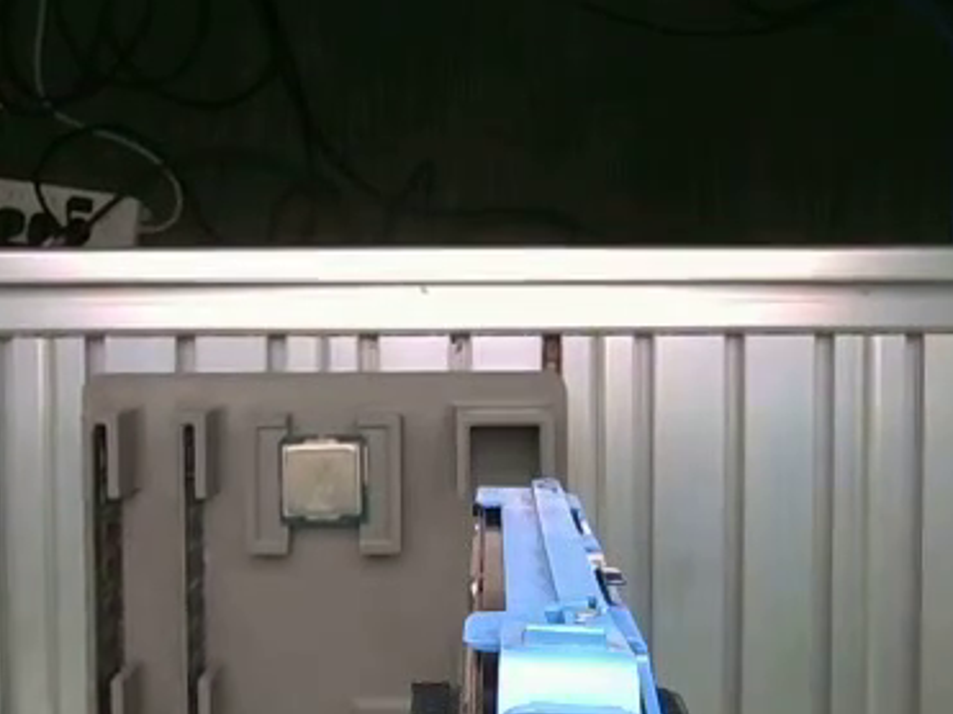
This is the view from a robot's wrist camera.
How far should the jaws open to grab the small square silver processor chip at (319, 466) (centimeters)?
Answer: Around 3.4 cm across.
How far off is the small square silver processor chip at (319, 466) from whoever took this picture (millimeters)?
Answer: Its depth is about 423 mm.
